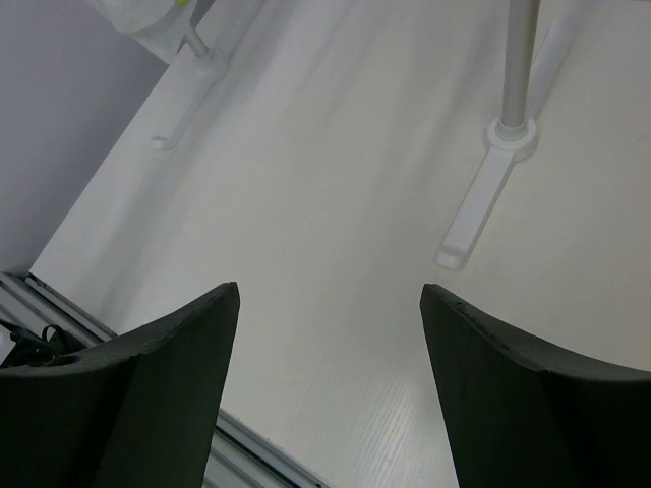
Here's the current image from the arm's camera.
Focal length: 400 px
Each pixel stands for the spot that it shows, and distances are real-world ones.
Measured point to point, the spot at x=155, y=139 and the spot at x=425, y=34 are 0.473 metres apart.
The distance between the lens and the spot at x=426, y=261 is 0.482 metres.
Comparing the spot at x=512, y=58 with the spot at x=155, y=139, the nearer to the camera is the spot at x=512, y=58.
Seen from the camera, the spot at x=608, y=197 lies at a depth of 0.447 metres.
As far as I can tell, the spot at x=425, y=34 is 0.618 metres from the camera.
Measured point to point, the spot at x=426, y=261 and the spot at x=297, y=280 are 0.166 metres apart.
